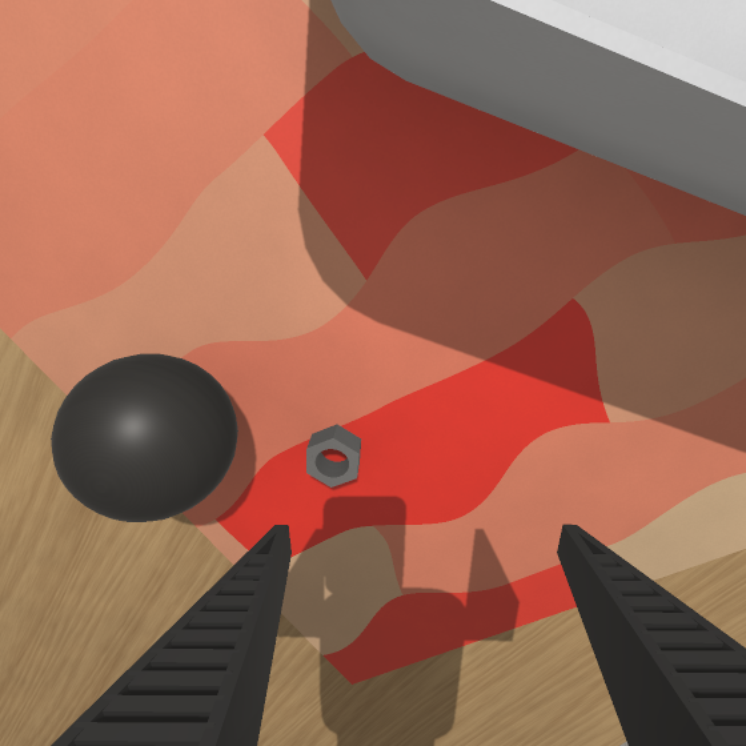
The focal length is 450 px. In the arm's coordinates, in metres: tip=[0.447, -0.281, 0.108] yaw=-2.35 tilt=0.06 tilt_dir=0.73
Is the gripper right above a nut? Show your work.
Nut: at (329, 466)
Going straight down, the gripper lands at: (418, 397)
Error right in the image ≈ -0.033 m
Error up in the image ≈ -0.029 m
Image right, in the arm's axes = (cos(yaw), sin(yaw)) = (cos(-2.35), sin(-2.35)) = (-0.703, -0.711)
Image up, in the arm's axes = (-sin(yaw), cos(yaw)) = (0.711, -0.703)
Move = error right × image right + error up × image up = -0.033 × (-0.703, -0.711) + (-0.029) × (0.711, -0.703) = (0.003, 0.044) m
Target = tip + move = (0.447, -0.281) + (0.003, 0.044) = (0.450, -0.237) m
Length of the move = √(0.003² + 0.044²) = 0.044 m
Lined up (within 0.02 m)? 0.044 ≥ 0.02, so no
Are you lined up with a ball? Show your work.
Ball: at (144, 437)
Going straight down, the gripper lands at: (418, 397)
Error right in the image ≈ -0.076 m
Error up in the image ≈ 0.010 m (as if seen from straight overhead; perspective puts the point's pixel below the landing spot)
Image right, in the arm's axes = (cos(yaw), sin(yaw)) = (cos(-2.35), sin(-2.35)) = (-0.703, -0.711)
Image up, in the arm's axes = (-sin(yaw), cos(yaw)) = (0.711, -0.703)
Move = error right × image right + error up × image up = -0.076 × (-0.703, -0.711) + 0.010 × (0.711, -0.703) = (0.061, 0.047) m
Target = tip + move = (0.447, -0.281) + (0.061, 0.047) = (0.508, -0.234) m
Length of the move = √(0.061² + 0.047²) = 0.077 m
Lined up (within 0.02 m)? 0.077 ≥ 0.02, so no
